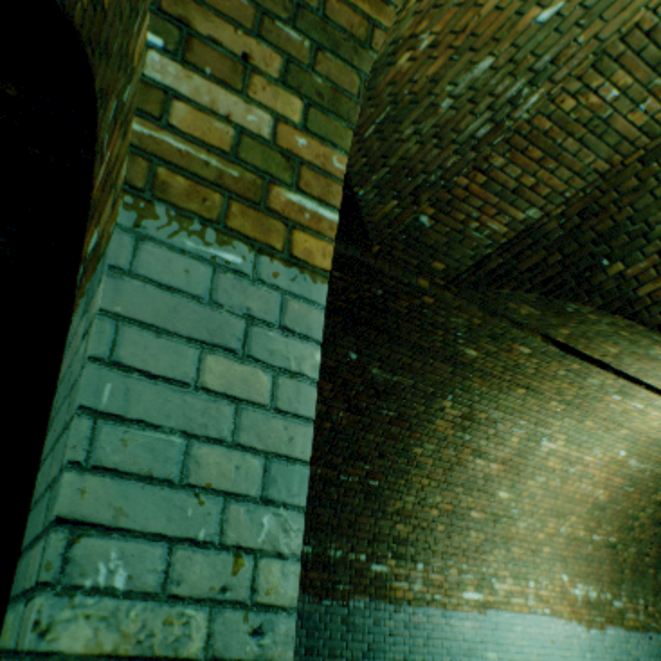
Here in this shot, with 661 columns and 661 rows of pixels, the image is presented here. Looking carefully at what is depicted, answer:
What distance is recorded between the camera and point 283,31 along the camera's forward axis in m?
1.56

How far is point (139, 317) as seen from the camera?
1057 millimetres

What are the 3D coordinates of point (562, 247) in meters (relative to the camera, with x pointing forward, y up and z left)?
(4.90, 0.65, -1.90)

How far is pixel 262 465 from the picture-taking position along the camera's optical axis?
1.07m

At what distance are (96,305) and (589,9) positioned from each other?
3.31m

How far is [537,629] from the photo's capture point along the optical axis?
7.94 meters

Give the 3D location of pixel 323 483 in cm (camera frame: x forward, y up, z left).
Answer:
(676, -187, 9)

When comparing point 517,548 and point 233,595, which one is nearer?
point 233,595

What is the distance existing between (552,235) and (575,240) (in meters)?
0.19

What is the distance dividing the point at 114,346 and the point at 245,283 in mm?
320

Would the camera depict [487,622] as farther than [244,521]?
Yes

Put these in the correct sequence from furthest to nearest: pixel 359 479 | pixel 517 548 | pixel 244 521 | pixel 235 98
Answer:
1. pixel 517 548
2. pixel 359 479
3. pixel 235 98
4. pixel 244 521

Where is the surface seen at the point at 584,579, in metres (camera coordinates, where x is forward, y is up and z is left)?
(8.87, -4.03, -4.09)

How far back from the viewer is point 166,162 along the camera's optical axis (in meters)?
1.23

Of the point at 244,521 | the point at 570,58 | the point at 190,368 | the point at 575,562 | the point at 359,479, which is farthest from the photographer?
the point at 575,562

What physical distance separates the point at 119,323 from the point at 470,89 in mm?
3177

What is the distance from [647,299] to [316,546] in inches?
169

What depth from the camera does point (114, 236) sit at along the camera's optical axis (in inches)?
43.2

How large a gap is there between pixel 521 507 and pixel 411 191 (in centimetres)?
574

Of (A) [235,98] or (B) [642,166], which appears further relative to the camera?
(B) [642,166]

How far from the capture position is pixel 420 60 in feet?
10.2

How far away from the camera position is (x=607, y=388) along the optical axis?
6944mm

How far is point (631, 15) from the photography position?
3417 mm
